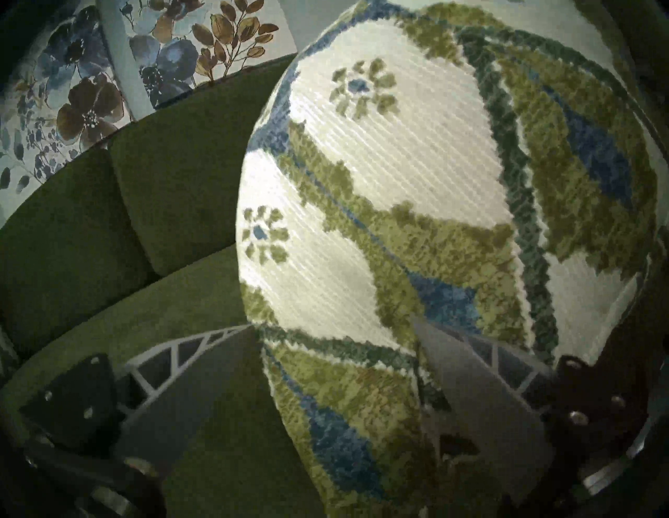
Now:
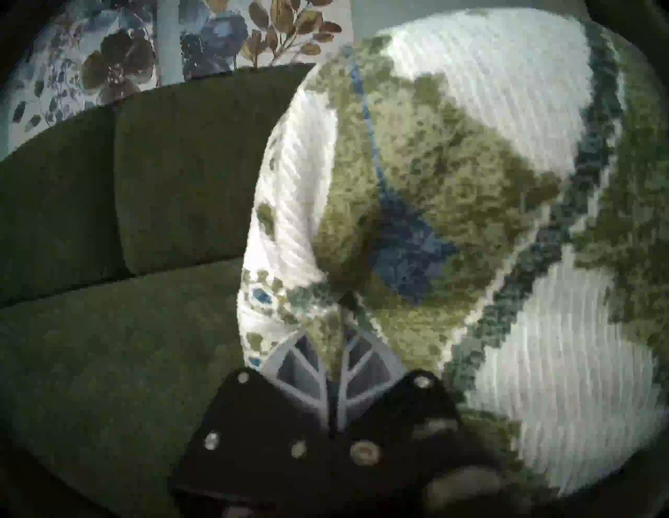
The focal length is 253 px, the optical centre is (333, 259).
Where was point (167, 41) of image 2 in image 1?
[128, 79]
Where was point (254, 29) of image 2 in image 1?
[202, 48]
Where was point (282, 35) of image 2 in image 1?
[228, 46]
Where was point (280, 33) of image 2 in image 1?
[225, 45]
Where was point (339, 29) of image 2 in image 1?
[276, 28]
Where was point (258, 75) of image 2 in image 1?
[218, 86]
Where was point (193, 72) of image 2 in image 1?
[159, 99]
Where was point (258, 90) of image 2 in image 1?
[223, 99]
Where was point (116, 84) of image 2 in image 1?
[94, 128]
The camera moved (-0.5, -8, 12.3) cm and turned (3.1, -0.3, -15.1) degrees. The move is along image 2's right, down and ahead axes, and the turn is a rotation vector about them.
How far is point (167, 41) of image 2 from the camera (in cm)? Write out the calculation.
Match in image 1: (128, 79)
Lens distortion: too large to triangulate
Estimated depth ≈ 69.2 cm
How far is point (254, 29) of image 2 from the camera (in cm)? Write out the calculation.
Match in image 1: (202, 48)
Lens distortion: too large to triangulate
Estimated depth ≈ 73.3 cm
